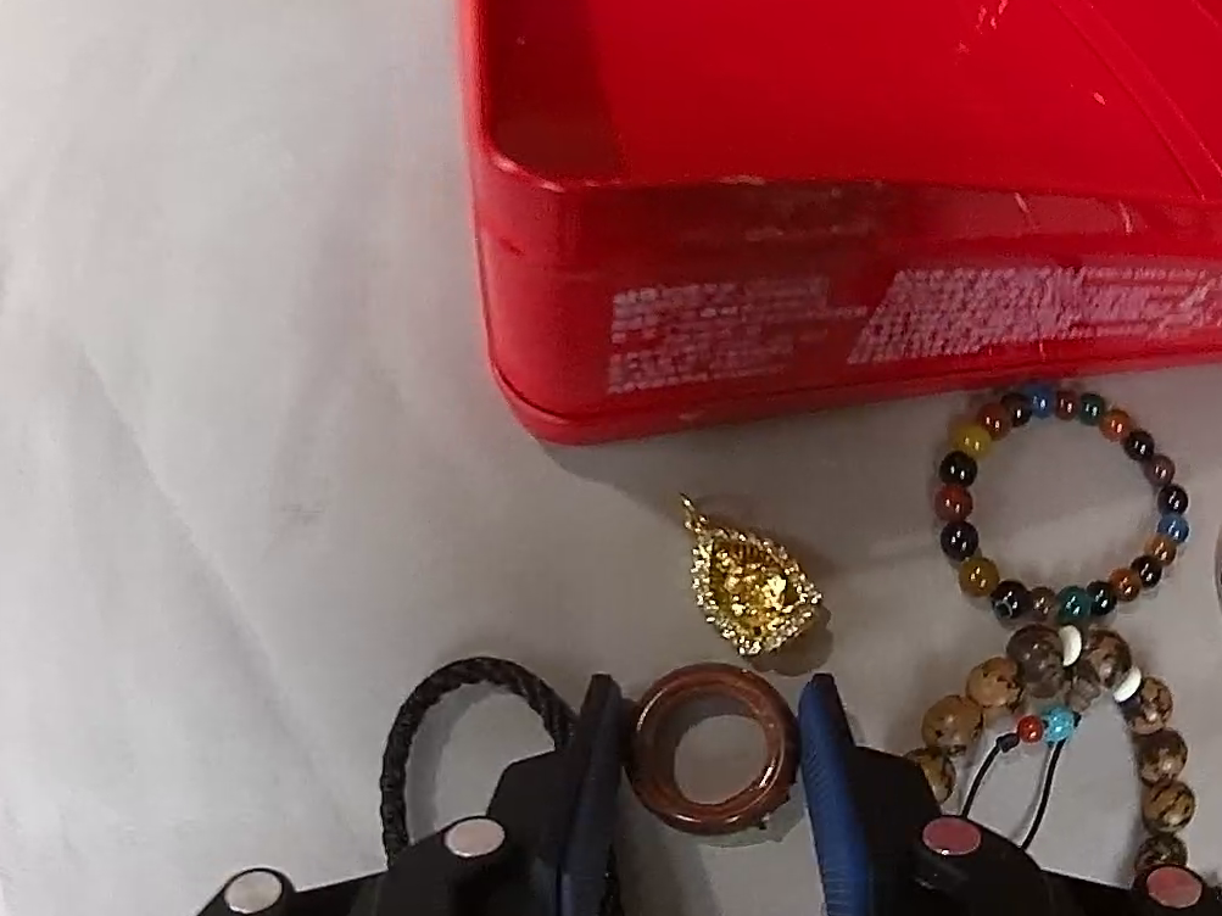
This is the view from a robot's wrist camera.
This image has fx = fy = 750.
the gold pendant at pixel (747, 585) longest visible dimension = 2.6 centimeters
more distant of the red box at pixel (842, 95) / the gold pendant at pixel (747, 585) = the red box
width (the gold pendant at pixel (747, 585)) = 1.7 centimeters
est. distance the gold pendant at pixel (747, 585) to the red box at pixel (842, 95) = 13.8 centimeters
